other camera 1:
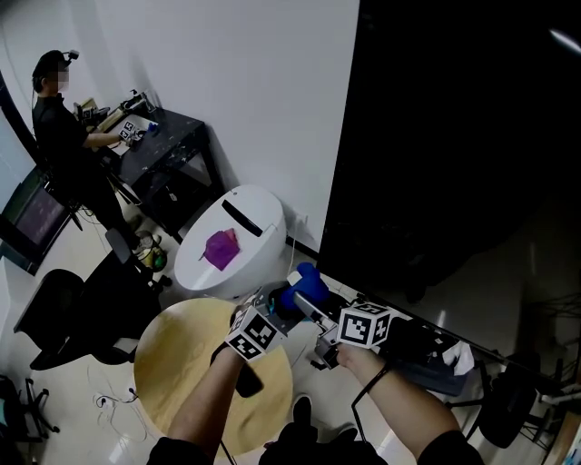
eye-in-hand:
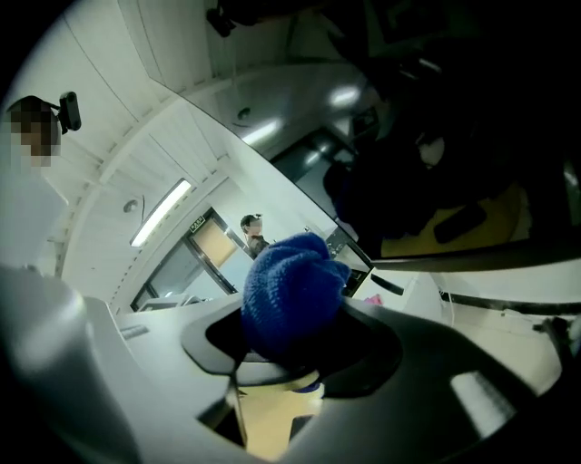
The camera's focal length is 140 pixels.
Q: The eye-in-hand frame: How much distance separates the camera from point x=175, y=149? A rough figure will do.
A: 1.3 meters
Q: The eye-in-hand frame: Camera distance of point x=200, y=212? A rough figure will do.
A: 2.5 meters
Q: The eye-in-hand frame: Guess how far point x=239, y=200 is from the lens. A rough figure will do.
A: 2.4 meters
